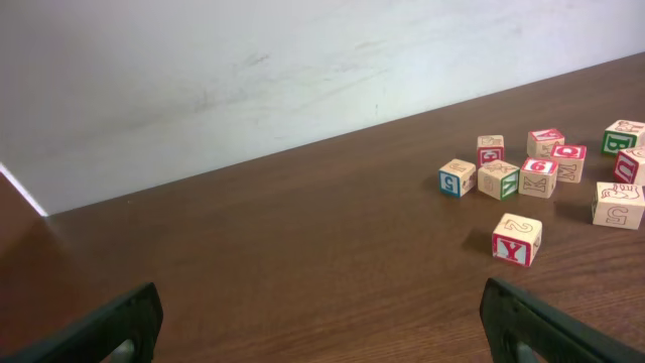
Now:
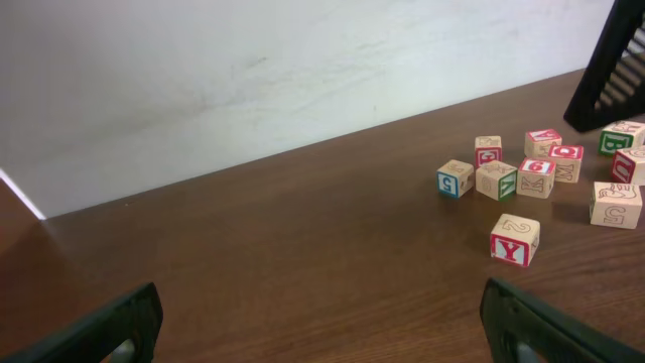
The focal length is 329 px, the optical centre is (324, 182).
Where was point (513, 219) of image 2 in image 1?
[515, 219]
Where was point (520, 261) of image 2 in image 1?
[522, 261]
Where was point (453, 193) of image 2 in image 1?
[454, 192]
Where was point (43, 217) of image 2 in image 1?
[46, 214]
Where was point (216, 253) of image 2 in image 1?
[217, 251]
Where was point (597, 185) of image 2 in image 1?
[599, 185]
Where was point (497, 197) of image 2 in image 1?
[499, 196]
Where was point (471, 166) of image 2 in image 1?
[473, 166]
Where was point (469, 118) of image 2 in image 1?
[471, 117]
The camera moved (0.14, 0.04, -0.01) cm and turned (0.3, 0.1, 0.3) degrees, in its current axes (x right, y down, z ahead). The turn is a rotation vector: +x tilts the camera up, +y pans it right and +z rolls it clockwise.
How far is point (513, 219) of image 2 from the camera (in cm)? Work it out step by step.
In image 1: (515, 219)
Lens distortion: small
Without the rotation = (515, 219) rotated by (-0.3, -0.1, -0.3) degrees = (515, 220)
Parallax in x = 515 - 513 = 2 px, too small to triangulate
Estimated depth ≈ 29.5 cm
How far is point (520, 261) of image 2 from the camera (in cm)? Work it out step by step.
In image 1: (522, 261)
Lens distortion: small
Without the rotation = (522, 261) rotated by (-0.3, -0.1, -0.3) degrees = (522, 262)
Parallax in x = 522 - 520 = 2 px, too small to triangulate
Estimated depth ≈ 28.2 cm
